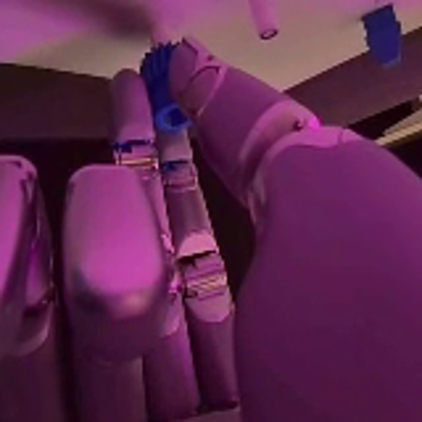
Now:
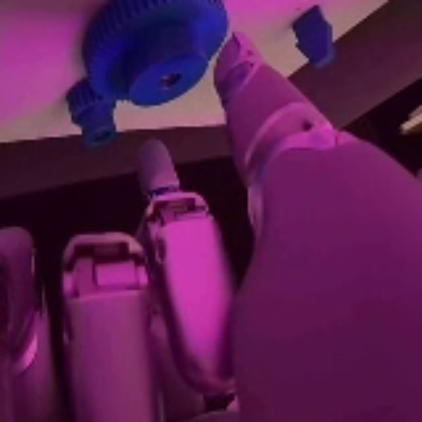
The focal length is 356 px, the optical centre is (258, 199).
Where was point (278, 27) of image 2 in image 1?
[349, 17]
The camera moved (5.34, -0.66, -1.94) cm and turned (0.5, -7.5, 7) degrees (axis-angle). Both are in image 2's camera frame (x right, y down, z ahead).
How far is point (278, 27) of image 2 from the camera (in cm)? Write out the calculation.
In image 1: (349, 17)
Lens distortion: too large to triangulate
Depth ≈ 19.6 cm
